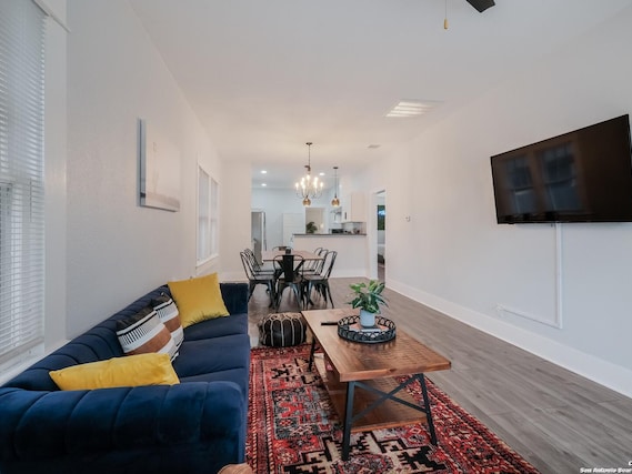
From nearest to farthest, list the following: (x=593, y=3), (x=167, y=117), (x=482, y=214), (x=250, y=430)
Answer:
(x=250, y=430)
(x=593, y=3)
(x=167, y=117)
(x=482, y=214)

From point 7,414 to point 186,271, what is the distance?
127 inches

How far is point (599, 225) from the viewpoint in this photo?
8.20ft

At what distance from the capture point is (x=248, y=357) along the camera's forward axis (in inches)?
78.8

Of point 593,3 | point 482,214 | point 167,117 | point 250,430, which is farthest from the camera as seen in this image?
point 482,214

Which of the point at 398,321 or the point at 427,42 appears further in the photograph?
the point at 398,321

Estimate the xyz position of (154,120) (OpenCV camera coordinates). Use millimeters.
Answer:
(-1440, -1045, 2824)

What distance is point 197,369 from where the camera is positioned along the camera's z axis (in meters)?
1.79

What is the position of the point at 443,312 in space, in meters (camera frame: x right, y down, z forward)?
(1.85, 1.09, 4.50)

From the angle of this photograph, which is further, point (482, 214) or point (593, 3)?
point (482, 214)

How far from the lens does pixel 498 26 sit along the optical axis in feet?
8.13

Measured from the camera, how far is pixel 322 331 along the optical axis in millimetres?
2267

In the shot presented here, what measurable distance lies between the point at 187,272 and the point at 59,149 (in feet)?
9.11

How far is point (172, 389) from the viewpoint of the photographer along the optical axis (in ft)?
3.41

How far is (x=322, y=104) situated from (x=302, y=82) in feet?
2.06

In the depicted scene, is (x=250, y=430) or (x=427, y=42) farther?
(x=427, y=42)

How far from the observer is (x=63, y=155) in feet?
5.01

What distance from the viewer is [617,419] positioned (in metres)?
1.98

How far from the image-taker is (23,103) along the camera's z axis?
4.27ft

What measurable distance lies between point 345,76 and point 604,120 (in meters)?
2.28

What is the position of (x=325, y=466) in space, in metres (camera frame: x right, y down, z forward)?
(0.05, 1.17, 1.59)

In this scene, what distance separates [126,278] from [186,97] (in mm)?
2591

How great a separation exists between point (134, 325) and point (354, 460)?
1.35 m
